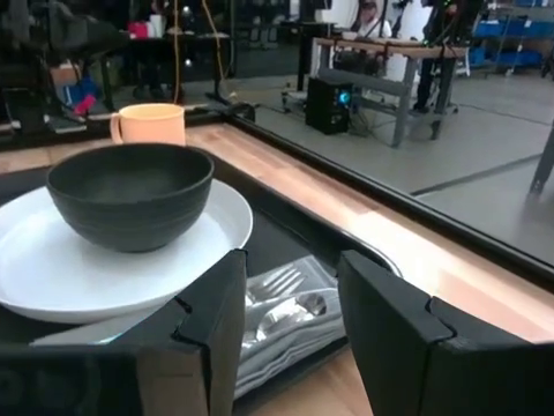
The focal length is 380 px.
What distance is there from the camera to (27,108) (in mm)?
609

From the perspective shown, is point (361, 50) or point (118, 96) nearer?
point (361, 50)

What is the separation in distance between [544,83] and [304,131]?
4.135 m

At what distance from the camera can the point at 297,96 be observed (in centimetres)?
462.0

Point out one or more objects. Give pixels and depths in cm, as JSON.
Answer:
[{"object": "grey napkin", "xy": [296, 338], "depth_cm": 23.4}, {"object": "cutlery", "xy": [287, 309], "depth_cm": 27.0}]

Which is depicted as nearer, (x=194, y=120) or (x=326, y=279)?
(x=326, y=279)

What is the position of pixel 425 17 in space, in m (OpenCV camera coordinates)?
(1.348, -1.726, 3.422)

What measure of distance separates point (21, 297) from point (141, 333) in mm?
299

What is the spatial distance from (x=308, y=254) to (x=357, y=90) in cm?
368.0

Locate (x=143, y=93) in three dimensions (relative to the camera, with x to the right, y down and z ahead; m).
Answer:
(-1.655, -1.425, 4.590)

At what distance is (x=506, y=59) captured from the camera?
5.694 metres

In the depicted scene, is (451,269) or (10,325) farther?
(451,269)

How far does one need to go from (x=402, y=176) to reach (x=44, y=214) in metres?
2.776

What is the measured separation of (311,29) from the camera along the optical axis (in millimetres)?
4074

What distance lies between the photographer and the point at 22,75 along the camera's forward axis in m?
0.574

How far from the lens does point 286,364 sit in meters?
0.227

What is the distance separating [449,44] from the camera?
336.3cm

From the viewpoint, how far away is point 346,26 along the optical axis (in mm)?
3871
